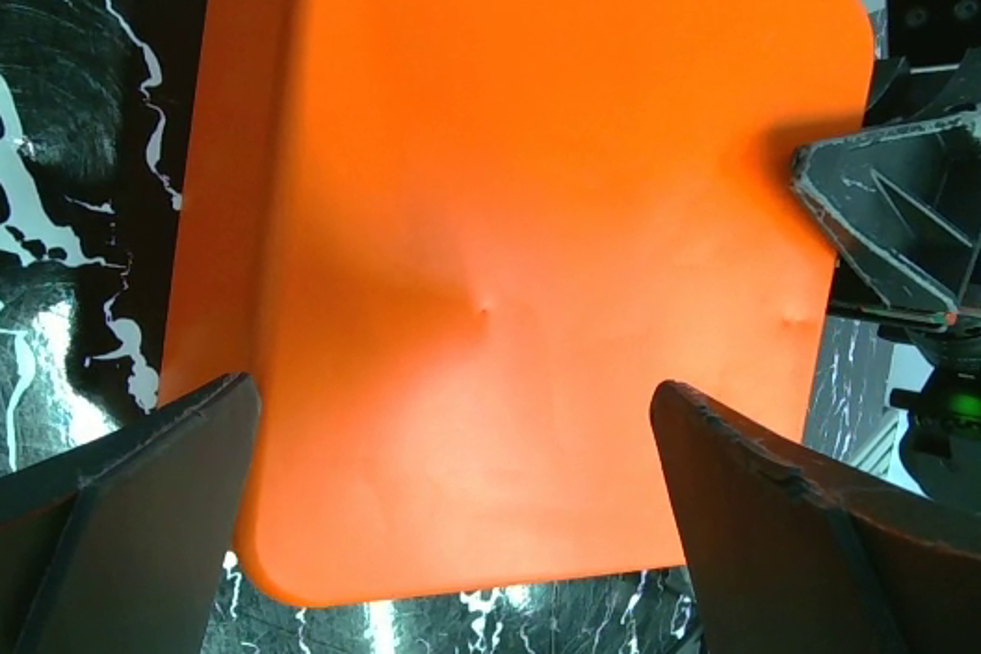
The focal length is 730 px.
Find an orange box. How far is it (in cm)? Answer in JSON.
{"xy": [508, 97], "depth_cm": 17.0}
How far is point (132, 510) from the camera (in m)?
0.090
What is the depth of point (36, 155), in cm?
17.1
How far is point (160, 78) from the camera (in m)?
0.186
